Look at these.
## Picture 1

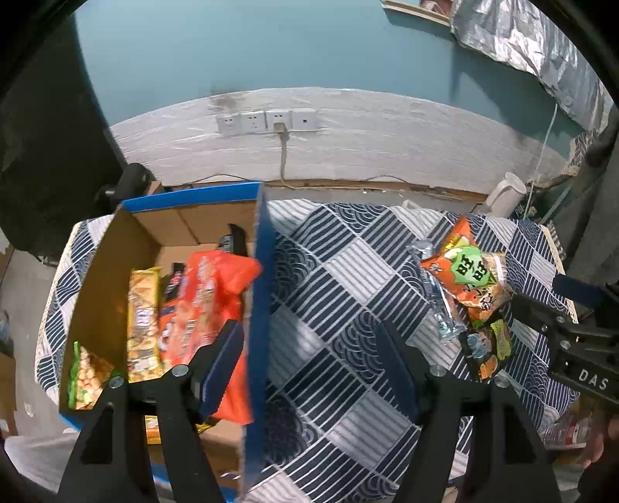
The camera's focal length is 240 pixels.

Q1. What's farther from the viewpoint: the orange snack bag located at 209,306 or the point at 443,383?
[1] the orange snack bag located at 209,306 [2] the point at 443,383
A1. [1]

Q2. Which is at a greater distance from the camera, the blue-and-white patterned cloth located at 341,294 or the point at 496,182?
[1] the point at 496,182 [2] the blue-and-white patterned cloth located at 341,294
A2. [1]

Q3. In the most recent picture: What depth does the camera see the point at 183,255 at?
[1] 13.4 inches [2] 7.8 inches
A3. [1]

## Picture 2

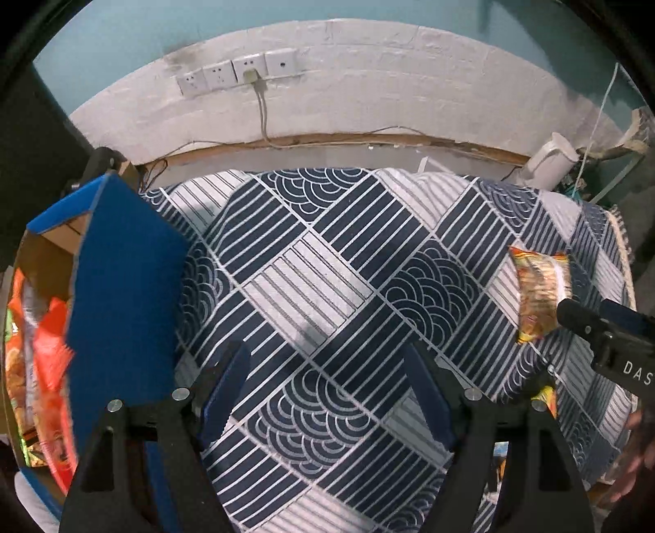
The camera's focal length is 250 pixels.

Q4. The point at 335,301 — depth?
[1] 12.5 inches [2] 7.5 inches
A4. [2]

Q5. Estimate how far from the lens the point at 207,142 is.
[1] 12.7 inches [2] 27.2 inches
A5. [2]

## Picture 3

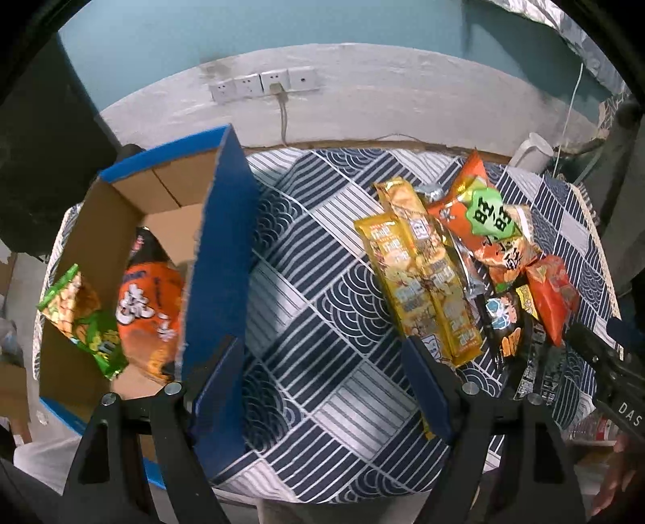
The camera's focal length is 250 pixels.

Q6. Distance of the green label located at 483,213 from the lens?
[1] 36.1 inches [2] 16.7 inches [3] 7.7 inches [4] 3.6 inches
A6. [3]

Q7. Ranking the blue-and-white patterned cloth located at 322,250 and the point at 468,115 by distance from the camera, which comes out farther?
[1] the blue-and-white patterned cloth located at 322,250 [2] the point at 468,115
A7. [2]

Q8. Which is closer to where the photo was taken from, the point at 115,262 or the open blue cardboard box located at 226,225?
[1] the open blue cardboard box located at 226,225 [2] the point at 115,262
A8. [1]

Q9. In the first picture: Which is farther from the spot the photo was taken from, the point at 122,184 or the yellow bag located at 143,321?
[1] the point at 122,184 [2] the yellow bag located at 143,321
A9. [1]

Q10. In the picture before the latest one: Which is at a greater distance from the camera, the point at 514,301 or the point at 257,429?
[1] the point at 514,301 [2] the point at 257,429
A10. [1]

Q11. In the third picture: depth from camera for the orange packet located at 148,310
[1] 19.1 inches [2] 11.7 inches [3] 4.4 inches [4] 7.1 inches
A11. [4]

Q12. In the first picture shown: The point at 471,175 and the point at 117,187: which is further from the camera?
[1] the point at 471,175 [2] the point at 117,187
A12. [1]

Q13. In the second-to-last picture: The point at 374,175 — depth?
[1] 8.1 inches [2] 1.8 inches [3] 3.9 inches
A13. [1]

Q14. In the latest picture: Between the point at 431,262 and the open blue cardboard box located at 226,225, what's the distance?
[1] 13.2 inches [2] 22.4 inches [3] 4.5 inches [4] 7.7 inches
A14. [4]

